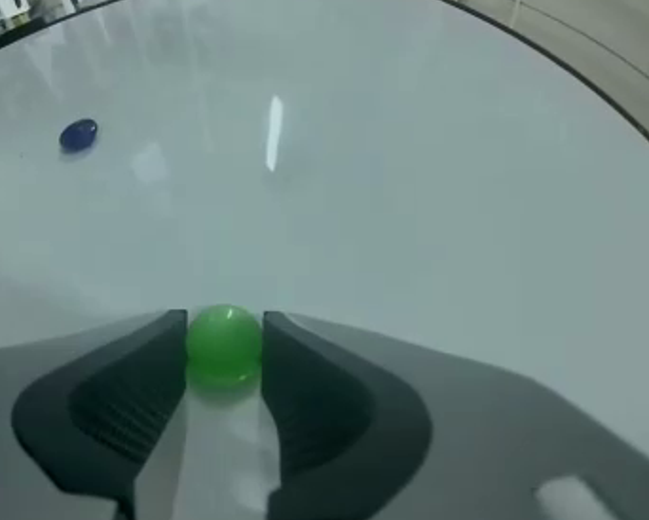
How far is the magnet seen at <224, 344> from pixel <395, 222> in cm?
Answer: 9.6 centimeters
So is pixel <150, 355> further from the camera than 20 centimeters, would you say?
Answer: no
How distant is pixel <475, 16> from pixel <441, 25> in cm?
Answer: 11.4 centimeters
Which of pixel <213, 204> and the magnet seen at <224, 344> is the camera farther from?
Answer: pixel <213, 204>
